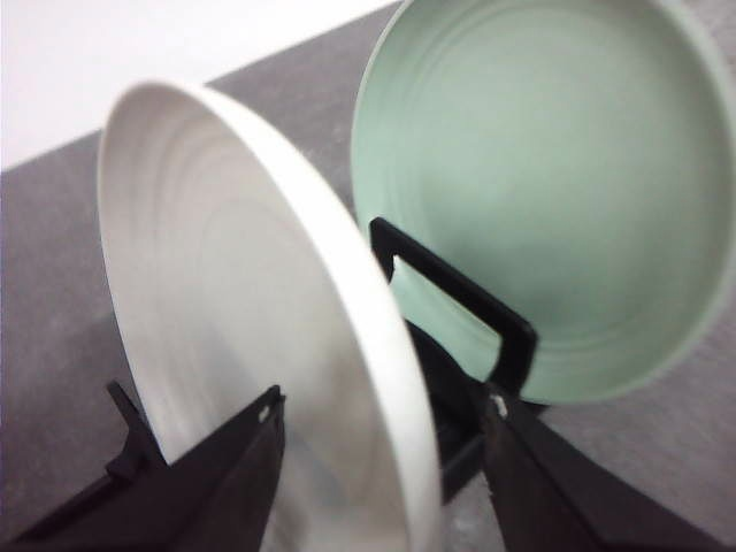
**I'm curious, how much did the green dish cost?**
The photo doesn't show what the green dish cost, so I can't tell.

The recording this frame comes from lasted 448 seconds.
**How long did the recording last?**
The recording lasted 448 seconds.

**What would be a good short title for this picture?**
Two Dishes in a Black Rack

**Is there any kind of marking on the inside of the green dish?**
Yes, faint curved rings run around its inner surface.

**Hey, which is nearer the camera, the spot at (389, 278) or the spot at (596, 81)?**
The spot at (596, 81), I think.

